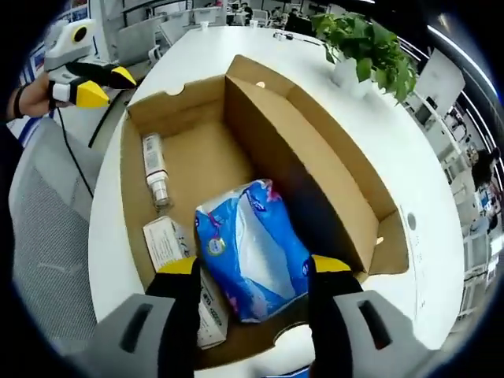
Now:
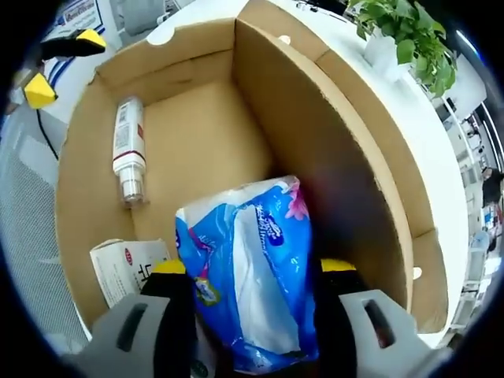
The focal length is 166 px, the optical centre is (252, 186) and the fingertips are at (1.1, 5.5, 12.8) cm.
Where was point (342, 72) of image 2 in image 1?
[306, 101]
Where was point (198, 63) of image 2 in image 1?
[200, 108]
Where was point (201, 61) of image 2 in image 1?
[202, 106]
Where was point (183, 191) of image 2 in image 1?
[196, 196]
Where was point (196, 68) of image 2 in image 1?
[198, 112]
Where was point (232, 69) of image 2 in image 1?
[224, 112]
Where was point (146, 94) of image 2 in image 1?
[163, 130]
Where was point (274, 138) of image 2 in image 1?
[256, 159]
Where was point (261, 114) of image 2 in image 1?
[244, 142]
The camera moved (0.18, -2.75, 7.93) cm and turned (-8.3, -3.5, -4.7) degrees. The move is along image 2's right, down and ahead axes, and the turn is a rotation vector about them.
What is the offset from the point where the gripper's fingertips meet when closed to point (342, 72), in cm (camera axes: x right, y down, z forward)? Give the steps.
In image 1: (306, 101)
Lens distortion: too large to triangulate
Depth by eye: about 16.5 cm
Right of the camera: about 12.6 cm
Down from the camera: about -15.9 cm
From the fingertips = (right, down, depth) - fingertips = (12.6, -15.9, 16.5) - (1.1, 5.5, 12.8) = (11.5, -21.4, 3.7) cm
Between the fingers? no
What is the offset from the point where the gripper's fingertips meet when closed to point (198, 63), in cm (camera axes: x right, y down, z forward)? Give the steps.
In image 1: (200, 108)
Lens distortion: too large to triangulate
Depth by eye: about 13.6 cm
Right of the camera: about -5.8 cm
Down from the camera: about -13.2 cm
From the fingertips = (right, down, depth) - fingertips = (-5.8, -13.2, 13.6) - (1.1, 5.5, 12.8) = (-6.9, -18.7, 0.8) cm
Between the fingers? no
